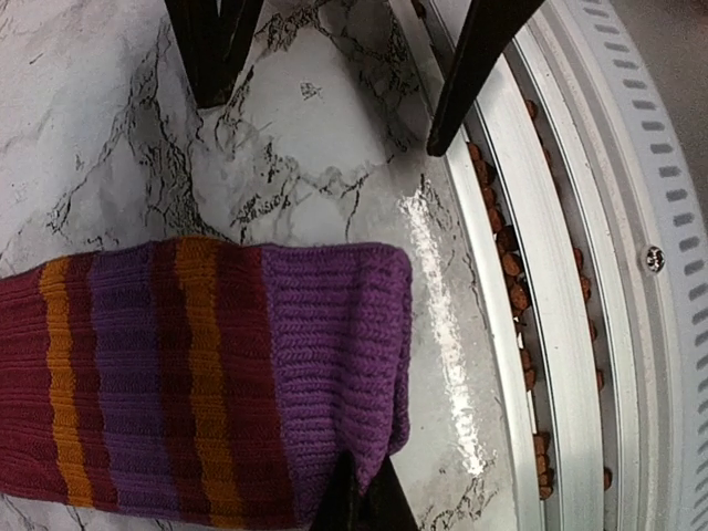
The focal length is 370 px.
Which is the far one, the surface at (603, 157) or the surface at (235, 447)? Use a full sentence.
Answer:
Looking at the surface at (603, 157) and the surface at (235, 447), the one further back is the surface at (603, 157).
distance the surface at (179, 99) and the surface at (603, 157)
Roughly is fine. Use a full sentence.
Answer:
The real-world distance between the surface at (179, 99) and the surface at (603, 157) is approximately 15 centimeters.
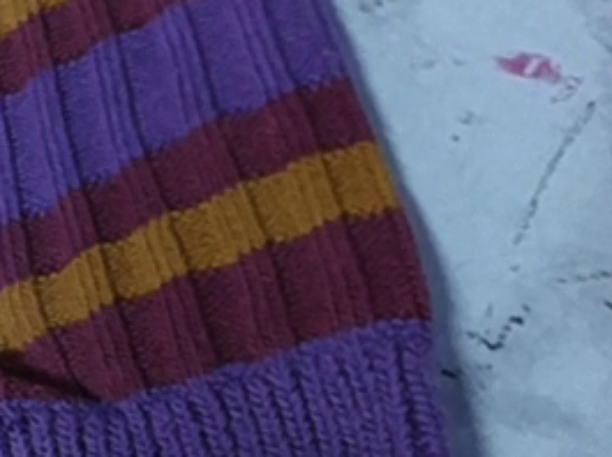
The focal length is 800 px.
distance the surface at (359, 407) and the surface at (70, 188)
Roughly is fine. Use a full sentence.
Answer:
The real-world distance between the surface at (359, 407) and the surface at (70, 188) is approximately 5 centimeters.
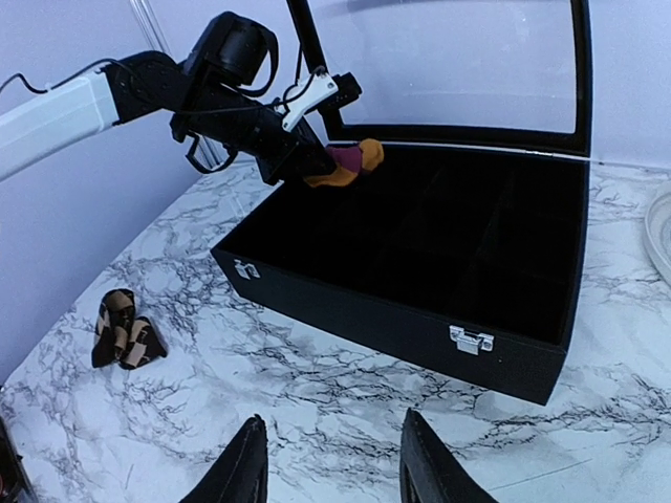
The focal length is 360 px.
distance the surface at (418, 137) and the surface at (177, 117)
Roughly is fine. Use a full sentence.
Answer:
The real-world distance between the surface at (418, 137) and the surface at (177, 117) is approximately 28 centimeters.
